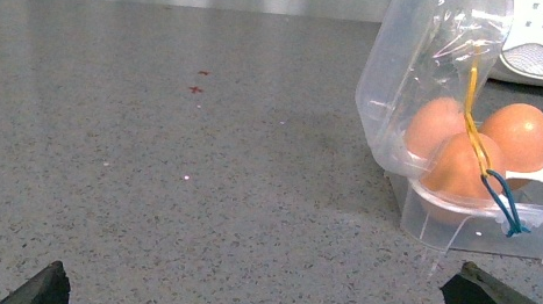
- In this picture, how far from the camera is the egg at column 520, row 128 (millimetres)?
- approx. 279 millimeters
- How far must I translate sideways so my jaws align with the egg at column 520, row 128 (millimetres)?
- right 176 millimeters
